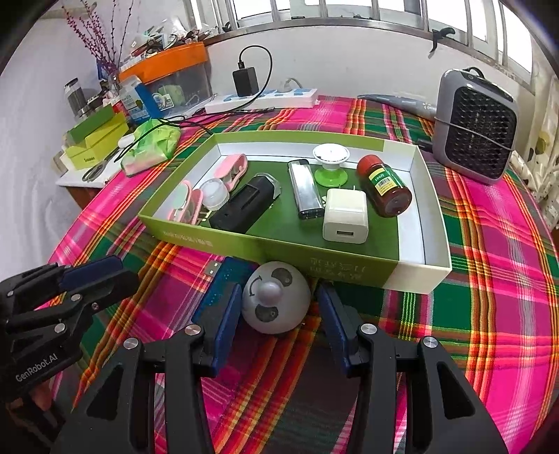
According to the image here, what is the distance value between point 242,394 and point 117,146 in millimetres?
653

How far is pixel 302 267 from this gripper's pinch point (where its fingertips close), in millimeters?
23

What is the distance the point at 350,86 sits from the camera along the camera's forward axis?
18.70 inches

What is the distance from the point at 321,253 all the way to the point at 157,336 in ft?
0.432

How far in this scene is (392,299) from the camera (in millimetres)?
125

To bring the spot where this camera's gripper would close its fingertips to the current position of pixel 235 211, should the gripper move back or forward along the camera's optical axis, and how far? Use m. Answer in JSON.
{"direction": "forward", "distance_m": 0.036}

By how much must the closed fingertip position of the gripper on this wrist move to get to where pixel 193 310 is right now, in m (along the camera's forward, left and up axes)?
(0.011, 0.062, -0.019)

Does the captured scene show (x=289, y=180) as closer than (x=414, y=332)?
No

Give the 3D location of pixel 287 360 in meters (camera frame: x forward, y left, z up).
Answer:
(0.113, -0.006, -0.075)

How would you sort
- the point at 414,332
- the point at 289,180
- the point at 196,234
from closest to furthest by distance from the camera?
the point at 414,332, the point at 196,234, the point at 289,180

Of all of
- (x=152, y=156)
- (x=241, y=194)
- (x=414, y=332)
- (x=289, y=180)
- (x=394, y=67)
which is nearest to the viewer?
(x=414, y=332)

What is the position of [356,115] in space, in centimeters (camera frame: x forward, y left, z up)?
(32.5, -14.0, 21.3)

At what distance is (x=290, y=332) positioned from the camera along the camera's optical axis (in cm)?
12.3

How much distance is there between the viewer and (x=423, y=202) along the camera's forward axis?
6.17 inches

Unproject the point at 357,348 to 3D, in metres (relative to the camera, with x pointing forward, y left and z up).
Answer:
(0.070, -0.030, -0.044)

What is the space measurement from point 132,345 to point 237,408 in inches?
3.00

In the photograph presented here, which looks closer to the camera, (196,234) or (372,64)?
(196,234)

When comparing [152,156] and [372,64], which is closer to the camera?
[152,156]

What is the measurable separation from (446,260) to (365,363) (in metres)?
0.086

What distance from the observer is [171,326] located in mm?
134

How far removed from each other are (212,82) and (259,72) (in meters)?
0.185

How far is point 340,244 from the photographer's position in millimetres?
157

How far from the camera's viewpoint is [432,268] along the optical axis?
0.322ft

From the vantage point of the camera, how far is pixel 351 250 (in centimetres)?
15.3

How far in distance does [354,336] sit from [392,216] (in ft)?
0.414

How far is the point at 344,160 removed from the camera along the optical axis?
17.4 cm

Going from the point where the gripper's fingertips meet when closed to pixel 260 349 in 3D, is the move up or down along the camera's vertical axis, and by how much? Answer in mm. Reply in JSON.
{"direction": "down", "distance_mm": 34}
